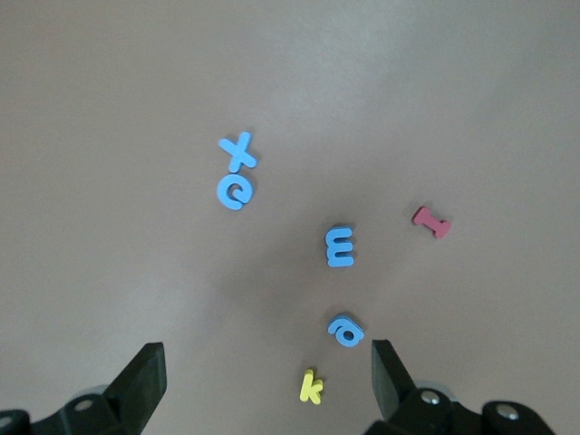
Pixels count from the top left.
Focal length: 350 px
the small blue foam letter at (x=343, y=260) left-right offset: right 6.0 cm
